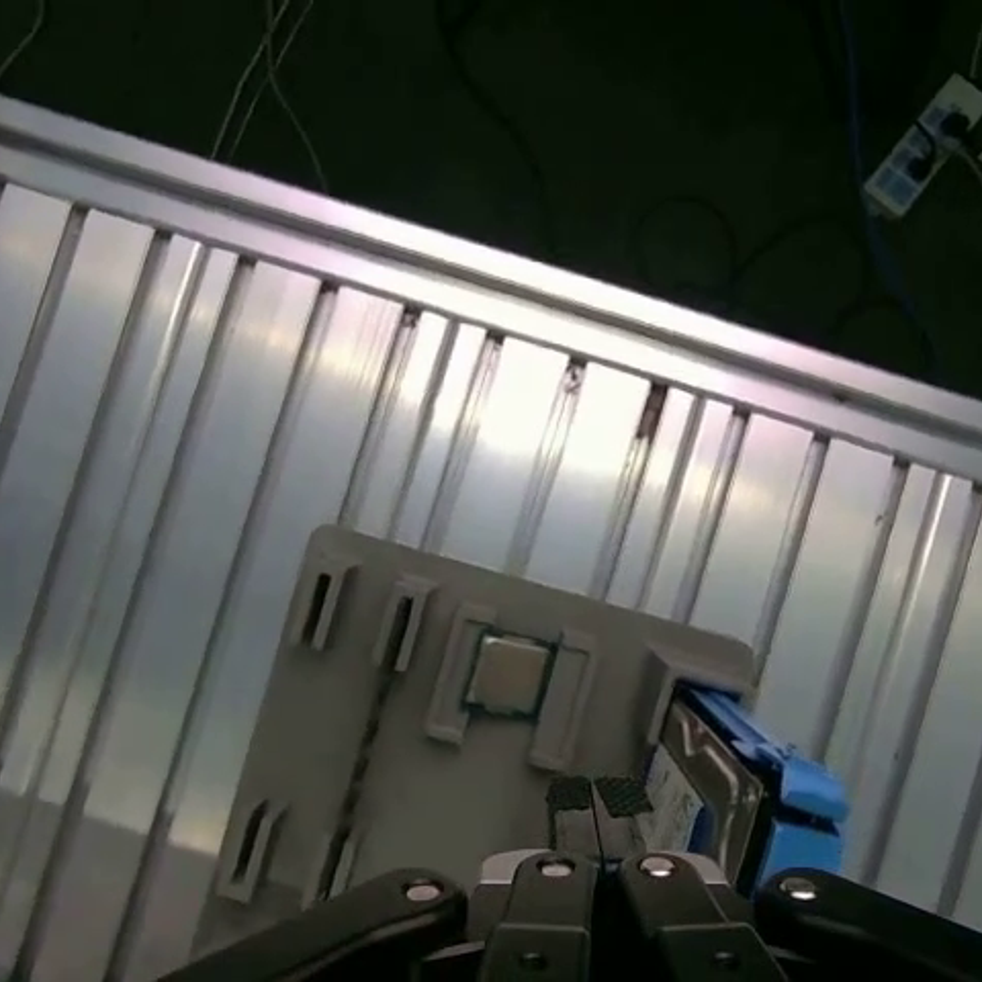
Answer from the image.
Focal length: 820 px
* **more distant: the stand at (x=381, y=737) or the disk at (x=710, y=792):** The stand.
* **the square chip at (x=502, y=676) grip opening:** 3 cm.
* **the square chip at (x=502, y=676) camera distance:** 35 cm.
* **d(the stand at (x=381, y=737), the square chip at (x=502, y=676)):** 6 cm.
